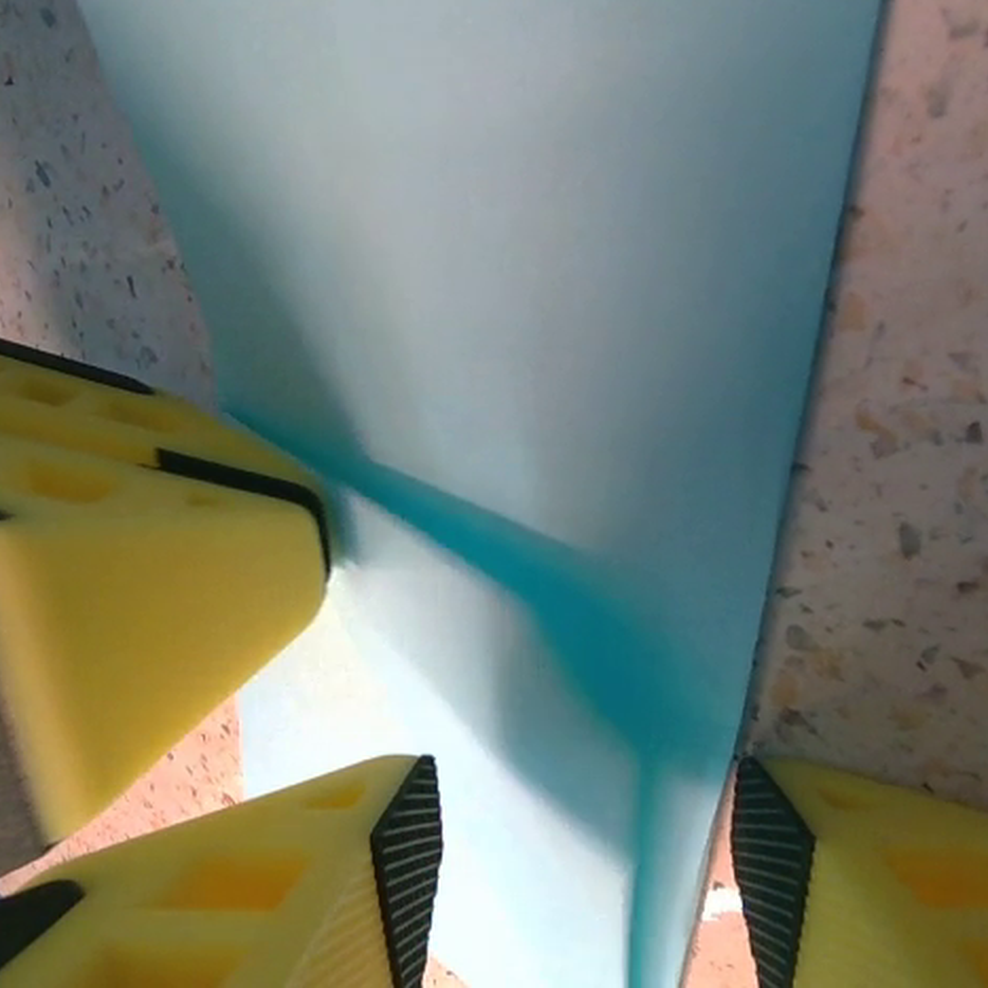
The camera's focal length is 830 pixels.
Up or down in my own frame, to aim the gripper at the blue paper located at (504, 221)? up
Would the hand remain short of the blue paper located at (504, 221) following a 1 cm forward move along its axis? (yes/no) yes
